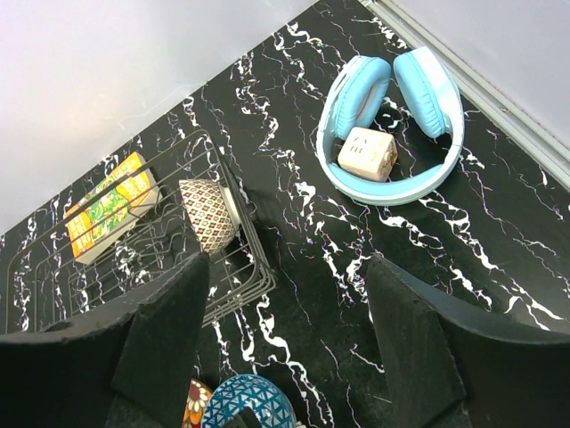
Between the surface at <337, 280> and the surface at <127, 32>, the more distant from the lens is the surface at <127, 32>.
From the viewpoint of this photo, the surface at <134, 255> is 62 cm away.
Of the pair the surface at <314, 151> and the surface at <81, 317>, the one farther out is the surface at <314, 151>.
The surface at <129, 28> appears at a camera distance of 58 cm.
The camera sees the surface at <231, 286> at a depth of 52 cm.
